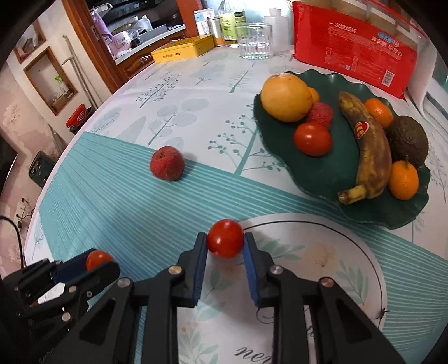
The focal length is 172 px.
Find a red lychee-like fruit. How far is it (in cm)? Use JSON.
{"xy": [167, 163], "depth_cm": 14.6}
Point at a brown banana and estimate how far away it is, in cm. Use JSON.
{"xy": [369, 151], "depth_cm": 10.7}
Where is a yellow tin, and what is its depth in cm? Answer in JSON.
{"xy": [182, 51], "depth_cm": 34.7}
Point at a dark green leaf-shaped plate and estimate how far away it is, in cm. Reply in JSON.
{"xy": [280, 156], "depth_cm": 12.7}
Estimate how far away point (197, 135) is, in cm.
19.1
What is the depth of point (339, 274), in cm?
10.1
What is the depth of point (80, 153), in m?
0.25
